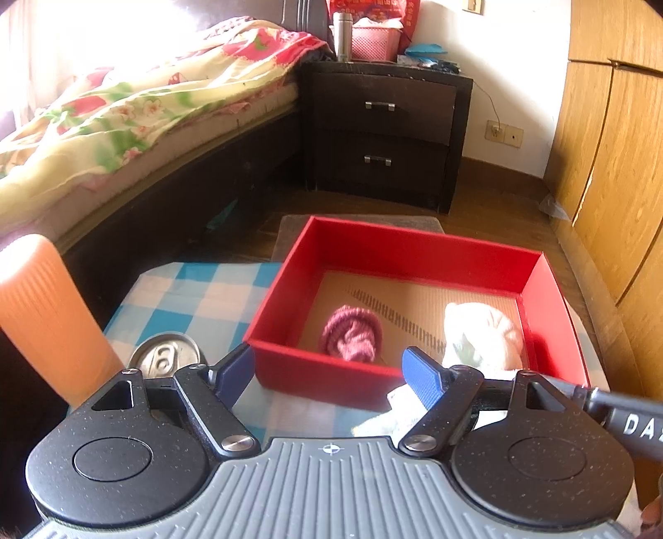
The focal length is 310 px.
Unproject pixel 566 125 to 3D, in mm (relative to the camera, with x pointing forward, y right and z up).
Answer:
(823, 912, 602)

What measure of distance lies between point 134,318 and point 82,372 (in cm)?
18.7

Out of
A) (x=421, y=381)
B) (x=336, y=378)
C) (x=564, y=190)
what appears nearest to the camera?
(x=421, y=381)

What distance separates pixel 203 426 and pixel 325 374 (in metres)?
0.163

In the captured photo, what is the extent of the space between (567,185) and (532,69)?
507 millimetres

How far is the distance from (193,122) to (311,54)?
1.907 ft

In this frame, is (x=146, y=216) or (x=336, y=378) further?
(x=146, y=216)

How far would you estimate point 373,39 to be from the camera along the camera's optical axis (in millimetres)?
823

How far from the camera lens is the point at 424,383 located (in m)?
0.109

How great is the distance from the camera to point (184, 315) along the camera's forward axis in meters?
0.323

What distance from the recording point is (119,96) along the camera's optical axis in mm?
521

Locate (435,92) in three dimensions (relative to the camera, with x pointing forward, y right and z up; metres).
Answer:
(0.748, 0.307, 0.551)

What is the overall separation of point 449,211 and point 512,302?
0.772 meters

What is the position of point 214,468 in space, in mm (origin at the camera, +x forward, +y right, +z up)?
(54, -25, -40)

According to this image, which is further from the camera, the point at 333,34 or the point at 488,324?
the point at 333,34

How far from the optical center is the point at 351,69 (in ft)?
2.582

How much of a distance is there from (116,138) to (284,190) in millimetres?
801

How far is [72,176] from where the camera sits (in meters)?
0.289

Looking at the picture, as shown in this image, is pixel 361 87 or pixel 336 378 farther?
pixel 361 87

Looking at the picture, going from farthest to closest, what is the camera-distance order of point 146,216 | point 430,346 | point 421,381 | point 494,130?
point 494,130
point 146,216
point 430,346
point 421,381

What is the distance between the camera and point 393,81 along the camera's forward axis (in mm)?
769

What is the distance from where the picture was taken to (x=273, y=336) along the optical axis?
262 mm

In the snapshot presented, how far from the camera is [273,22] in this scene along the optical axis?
91.5 cm
